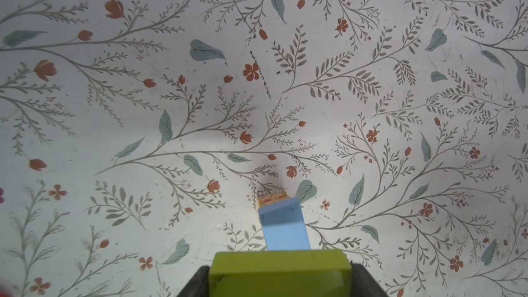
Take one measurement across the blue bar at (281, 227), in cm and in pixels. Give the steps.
Actual size ≈ 2.9 cm
Edges: (263, 232), (304, 222)
Size in pixels = √((304 - 263)² + (232 - 222)²) = 42 px
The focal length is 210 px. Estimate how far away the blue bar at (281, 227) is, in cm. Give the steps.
Depth = focal length · actual size / size in pixels = 210 · 2.9 / 42 = 14.5 cm
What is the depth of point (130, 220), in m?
0.192
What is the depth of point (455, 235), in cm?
25.4
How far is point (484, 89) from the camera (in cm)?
25.7
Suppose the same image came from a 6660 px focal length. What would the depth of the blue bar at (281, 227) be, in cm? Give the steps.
Depth = focal length · actual size / size in pixels = 6660 · 2.9 / 42 = 459.9 cm
